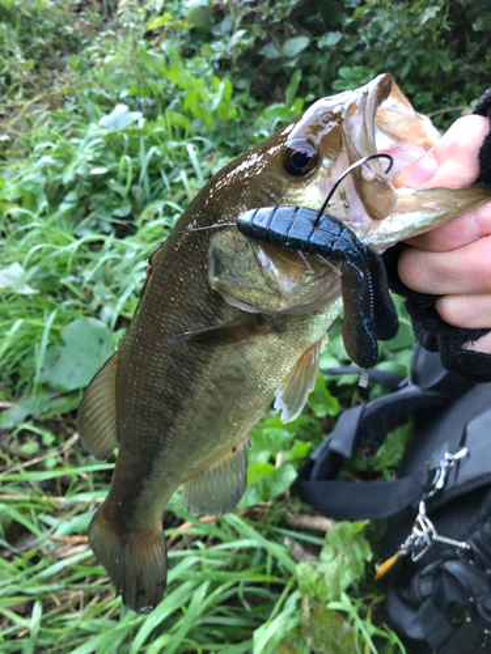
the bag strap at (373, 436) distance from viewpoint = 44.3 cm
